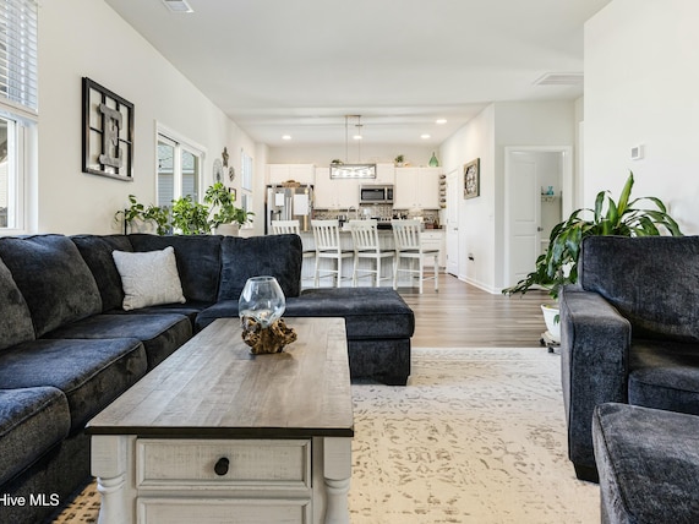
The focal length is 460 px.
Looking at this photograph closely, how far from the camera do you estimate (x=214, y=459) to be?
3.43 ft

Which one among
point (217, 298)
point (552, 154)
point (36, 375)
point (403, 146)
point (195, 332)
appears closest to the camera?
point (36, 375)

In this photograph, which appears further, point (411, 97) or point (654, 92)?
point (411, 97)

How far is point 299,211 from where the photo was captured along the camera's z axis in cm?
961

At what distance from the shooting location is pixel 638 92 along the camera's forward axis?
339cm

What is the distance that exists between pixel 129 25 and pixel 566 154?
18.4 ft

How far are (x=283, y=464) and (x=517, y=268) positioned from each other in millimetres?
6120

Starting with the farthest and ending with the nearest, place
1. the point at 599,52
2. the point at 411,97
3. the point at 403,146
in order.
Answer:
the point at 403,146, the point at 411,97, the point at 599,52

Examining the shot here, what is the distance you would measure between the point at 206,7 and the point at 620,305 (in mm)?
3582

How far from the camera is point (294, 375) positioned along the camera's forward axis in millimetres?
1385

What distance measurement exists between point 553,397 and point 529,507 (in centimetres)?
118

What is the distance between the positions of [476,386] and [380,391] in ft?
1.92

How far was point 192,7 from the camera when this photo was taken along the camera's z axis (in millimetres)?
3632

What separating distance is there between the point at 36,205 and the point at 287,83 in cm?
348

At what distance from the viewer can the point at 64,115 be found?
121 inches

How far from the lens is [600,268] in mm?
2244

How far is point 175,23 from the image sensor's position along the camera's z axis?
3.92 m

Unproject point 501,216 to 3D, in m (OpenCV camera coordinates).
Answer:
(2.14, -0.65, 6.55)

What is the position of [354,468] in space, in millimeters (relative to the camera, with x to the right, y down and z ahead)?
(18, 797, 1778)

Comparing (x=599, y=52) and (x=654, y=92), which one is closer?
(x=654, y=92)

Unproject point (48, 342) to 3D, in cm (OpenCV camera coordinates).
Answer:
(-128, 34, 192)

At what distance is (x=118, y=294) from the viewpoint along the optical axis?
281 cm

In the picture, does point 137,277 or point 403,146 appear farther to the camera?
point 403,146
